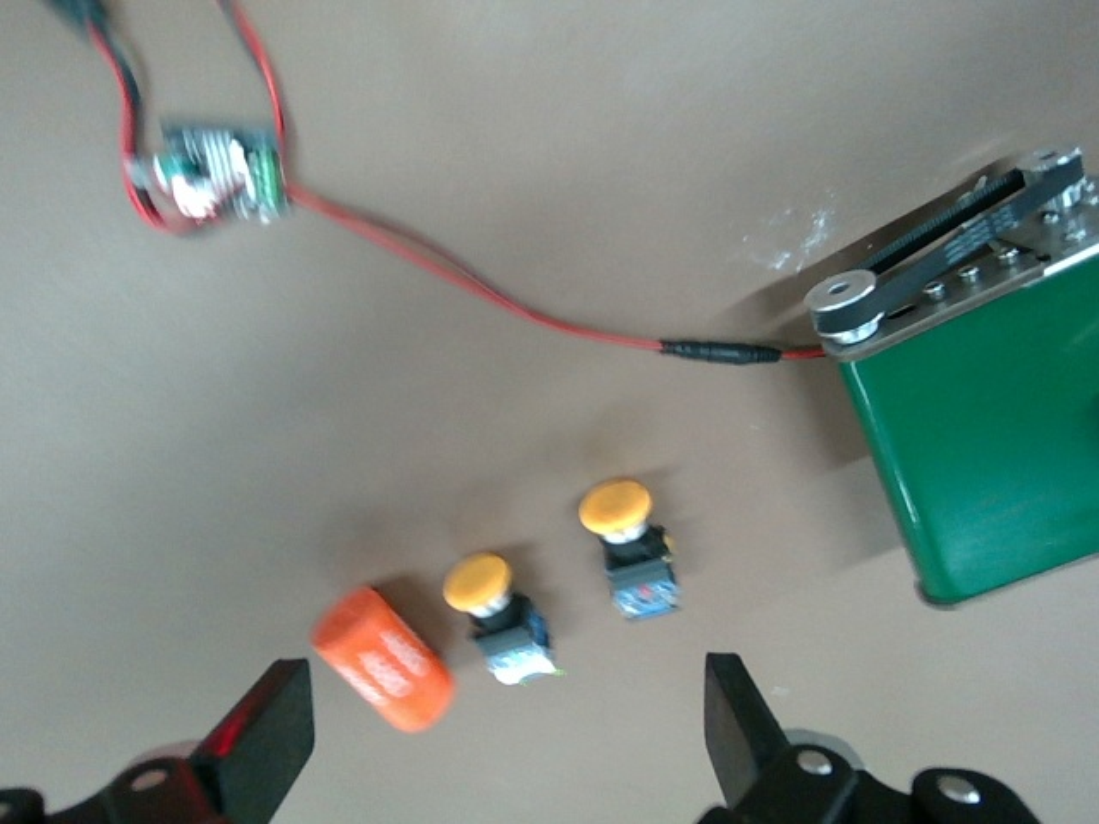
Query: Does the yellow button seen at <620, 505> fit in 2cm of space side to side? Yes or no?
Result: No.
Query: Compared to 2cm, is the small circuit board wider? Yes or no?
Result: Yes.
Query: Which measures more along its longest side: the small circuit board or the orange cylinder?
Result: orange cylinder
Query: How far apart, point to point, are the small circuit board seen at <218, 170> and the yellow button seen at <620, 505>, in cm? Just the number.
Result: 24.6
